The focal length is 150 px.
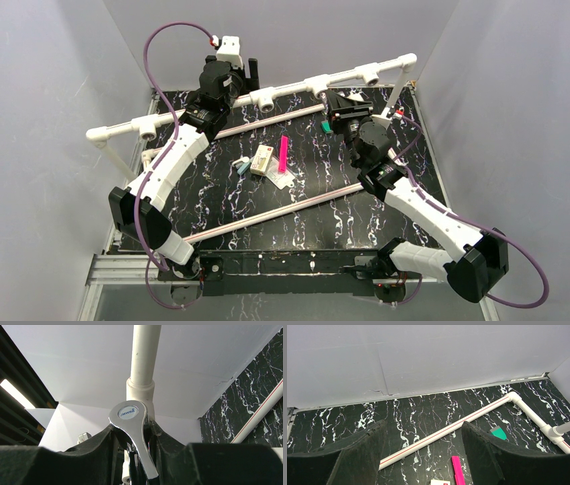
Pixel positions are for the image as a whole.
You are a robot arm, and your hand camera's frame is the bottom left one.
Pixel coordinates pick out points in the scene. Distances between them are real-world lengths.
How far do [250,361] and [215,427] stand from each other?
0.330 m

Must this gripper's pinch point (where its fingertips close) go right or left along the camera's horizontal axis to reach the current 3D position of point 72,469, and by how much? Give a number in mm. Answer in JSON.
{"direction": "left", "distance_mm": 17}

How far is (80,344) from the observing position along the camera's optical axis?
1.912 feet

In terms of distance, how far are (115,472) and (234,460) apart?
12.52 inches

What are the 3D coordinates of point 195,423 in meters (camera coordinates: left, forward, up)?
(-0.359, 0.962, -0.109)

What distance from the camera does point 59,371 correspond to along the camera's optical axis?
0.737 metres

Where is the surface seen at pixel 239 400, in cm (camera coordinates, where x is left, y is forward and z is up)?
(-38.0, 55.7, 2.5)

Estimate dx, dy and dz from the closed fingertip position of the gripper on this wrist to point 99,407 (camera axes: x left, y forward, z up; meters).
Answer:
(0.275, 0.829, 0.013)

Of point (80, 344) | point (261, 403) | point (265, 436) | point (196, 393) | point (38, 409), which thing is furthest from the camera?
point (38, 409)

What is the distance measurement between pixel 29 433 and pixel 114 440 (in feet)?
9.878

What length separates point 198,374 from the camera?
637mm

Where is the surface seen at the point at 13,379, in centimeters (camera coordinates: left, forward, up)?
(180.2, 201.9, 38.6)

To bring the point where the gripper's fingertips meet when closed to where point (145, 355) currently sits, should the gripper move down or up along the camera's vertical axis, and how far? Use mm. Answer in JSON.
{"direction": "up", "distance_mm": 66}

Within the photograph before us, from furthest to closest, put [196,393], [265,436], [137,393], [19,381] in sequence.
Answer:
1. [19,381]
2. [196,393]
3. [265,436]
4. [137,393]

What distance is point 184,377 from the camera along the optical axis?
2.191 ft

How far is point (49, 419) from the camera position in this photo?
1.128 meters

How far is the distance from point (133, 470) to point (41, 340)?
71.0cm

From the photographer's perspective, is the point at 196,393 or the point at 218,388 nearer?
the point at 218,388

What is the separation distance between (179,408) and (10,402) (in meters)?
2.425

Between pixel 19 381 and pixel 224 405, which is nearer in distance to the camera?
pixel 224 405

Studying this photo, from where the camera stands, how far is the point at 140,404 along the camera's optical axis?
12.3cm

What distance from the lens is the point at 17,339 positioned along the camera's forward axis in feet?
1.977

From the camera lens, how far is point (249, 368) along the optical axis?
523mm

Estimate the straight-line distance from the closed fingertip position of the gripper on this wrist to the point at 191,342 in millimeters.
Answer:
486

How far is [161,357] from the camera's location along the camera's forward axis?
23.49 inches

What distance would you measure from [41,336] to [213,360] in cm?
69.4

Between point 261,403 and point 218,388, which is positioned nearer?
point 261,403
